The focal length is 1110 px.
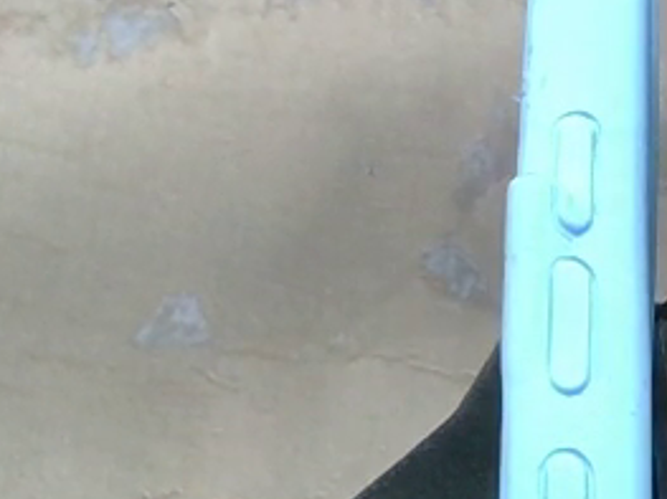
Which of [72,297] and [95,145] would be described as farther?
[95,145]

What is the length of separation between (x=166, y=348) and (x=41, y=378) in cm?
2.9

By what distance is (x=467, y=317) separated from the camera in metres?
0.282

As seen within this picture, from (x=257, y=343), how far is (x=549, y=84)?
19.4cm

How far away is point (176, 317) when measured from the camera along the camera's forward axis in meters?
0.296

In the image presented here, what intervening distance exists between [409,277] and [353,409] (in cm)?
3.9

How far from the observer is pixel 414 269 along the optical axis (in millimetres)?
293

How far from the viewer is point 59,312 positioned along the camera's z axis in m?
0.302

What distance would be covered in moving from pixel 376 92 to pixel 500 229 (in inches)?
2.47

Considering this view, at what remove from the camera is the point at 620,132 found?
0.098 metres

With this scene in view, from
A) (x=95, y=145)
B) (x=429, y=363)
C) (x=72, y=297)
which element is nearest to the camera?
(x=429, y=363)

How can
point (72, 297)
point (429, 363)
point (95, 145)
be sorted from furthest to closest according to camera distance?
point (95, 145) > point (72, 297) > point (429, 363)

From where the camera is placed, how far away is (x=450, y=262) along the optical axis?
29.3cm

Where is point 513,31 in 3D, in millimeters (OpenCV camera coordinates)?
(56, -68, 339)

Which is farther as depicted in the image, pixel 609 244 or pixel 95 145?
pixel 95 145

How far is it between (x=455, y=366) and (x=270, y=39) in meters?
0.129

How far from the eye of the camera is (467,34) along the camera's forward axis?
1.117 feet

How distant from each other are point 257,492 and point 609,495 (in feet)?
0.607

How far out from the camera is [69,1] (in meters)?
0.370

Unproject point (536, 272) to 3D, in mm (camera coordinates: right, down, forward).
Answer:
(18, 2, 96)

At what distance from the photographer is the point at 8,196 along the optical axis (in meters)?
0.326

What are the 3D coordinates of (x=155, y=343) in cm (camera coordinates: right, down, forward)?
(-4.2, 2.3, 29.2)

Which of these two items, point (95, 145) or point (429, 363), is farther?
point (95, 145)
